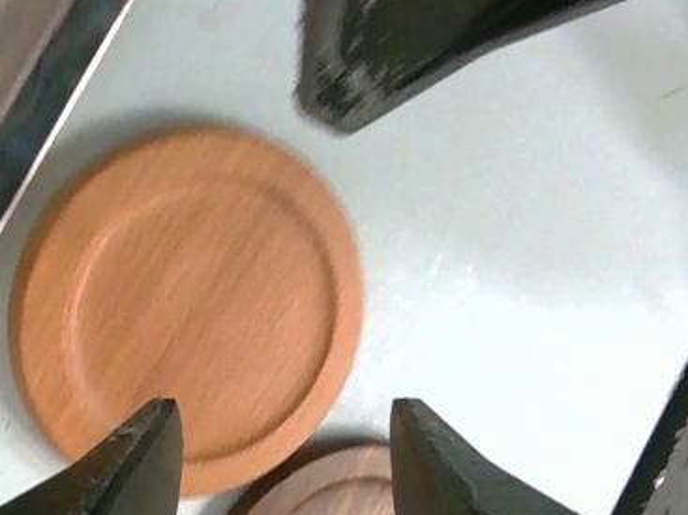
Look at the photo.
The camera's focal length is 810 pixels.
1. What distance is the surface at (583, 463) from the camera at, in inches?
11.5 in
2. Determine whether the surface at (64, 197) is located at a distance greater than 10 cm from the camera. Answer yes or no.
yes
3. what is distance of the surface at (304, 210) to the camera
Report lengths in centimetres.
19.7 cm
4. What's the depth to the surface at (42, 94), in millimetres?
154 mm
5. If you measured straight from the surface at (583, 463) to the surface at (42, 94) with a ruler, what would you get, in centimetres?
22.5 cm
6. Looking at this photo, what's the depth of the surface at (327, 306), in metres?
0.206 m
